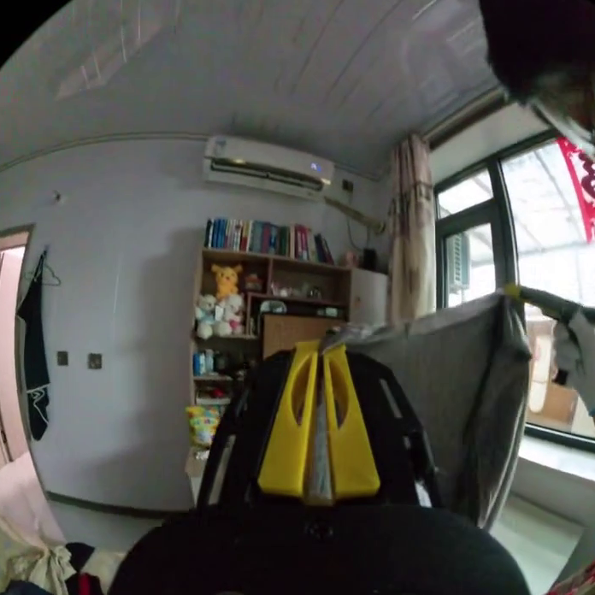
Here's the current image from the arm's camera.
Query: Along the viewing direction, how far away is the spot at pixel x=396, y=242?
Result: Approximately 186 cm.
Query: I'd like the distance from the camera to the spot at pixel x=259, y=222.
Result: Maybe 198 cm.
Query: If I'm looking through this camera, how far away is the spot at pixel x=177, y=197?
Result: 207 cm from the camera.
